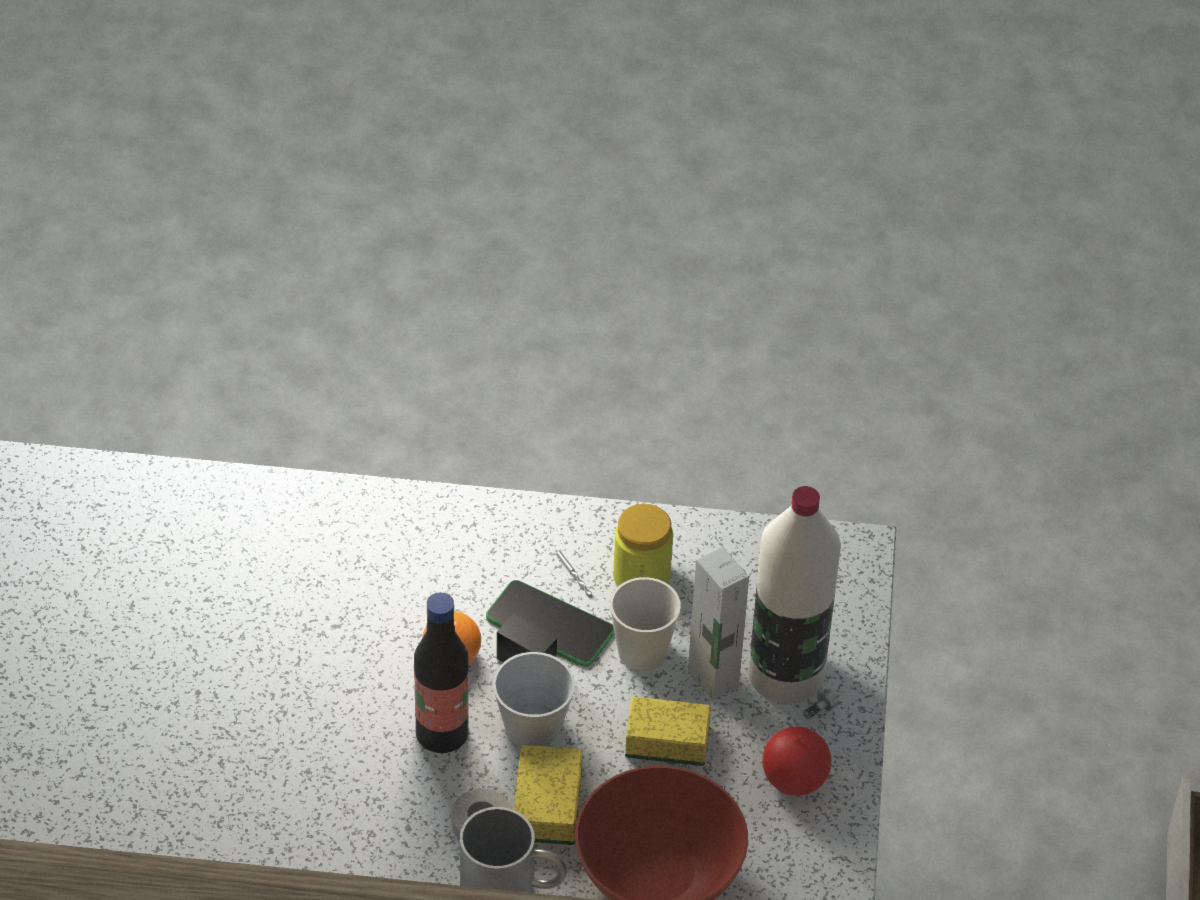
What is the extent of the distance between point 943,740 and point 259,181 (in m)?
1.476

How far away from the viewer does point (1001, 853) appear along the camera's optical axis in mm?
4441

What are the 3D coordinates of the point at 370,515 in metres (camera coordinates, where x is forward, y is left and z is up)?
(3.981, 0.274, -0.078)

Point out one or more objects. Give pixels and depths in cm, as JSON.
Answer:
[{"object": "sponge", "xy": [667, 731], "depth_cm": 372.9}, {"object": "cup", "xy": [644, 621], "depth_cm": 385.6}]

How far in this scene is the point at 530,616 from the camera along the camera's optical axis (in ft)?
12.711

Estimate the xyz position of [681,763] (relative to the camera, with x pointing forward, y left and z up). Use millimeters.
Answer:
(3748, -92, -353)

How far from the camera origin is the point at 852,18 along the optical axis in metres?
5.559

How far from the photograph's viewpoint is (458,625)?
3794 millimetres

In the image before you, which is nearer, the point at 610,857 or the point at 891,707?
the point at 610,857

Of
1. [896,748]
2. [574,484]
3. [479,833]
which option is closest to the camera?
[479,833]

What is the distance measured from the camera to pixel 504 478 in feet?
15.943

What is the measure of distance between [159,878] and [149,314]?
2.058 m

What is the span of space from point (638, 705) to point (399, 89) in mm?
1912

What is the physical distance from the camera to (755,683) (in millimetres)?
3815

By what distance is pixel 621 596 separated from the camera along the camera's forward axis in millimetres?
3815

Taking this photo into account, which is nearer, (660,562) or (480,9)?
(660,562)

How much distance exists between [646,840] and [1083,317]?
5.630ft

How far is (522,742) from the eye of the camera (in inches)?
147.66
